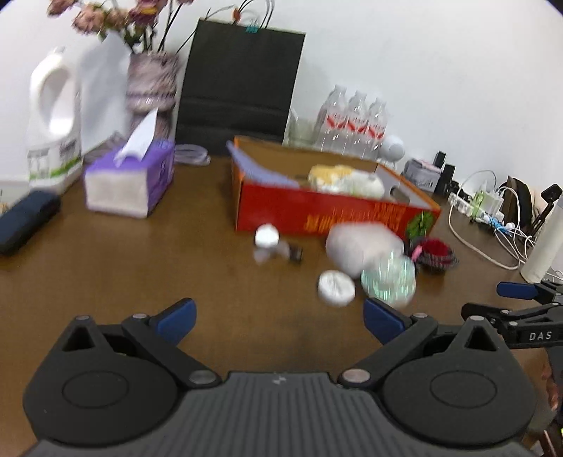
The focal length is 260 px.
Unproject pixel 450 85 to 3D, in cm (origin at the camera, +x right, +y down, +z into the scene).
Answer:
(57.0, -50.4, 63.8)

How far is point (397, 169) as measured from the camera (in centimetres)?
80.8

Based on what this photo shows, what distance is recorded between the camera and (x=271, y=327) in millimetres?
223

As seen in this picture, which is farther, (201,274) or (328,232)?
(328,232)

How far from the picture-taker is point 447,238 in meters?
0.471

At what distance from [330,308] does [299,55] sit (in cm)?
53.6

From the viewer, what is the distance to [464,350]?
0.199 feet

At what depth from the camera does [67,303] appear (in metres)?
0.180

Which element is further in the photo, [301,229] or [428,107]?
[428,107]

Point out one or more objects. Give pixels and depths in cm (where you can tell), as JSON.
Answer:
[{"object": "dark case", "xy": [25, 219]}, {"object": "small white-capped bottle", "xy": [266, 237], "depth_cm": 31.6}, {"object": "red cardboard box", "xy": [327, 214], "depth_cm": 33.8}, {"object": "white detergent jug", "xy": [56, 116]}, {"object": "shiny wrapped bag", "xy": [387, 277], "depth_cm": 24.6}, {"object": "purple tissue box", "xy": [131, 183], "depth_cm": 29.0}]

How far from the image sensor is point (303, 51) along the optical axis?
1.882 ft

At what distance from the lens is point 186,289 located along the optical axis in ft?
0.780

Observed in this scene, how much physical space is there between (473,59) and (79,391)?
1.115m

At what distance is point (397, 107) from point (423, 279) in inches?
23.63

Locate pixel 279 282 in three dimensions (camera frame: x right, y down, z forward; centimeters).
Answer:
(-0.1, 4.9, 27.3)

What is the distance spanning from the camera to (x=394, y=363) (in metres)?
0.064

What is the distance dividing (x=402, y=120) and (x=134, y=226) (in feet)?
2.572

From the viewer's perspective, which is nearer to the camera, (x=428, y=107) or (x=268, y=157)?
(x=268, y=157)
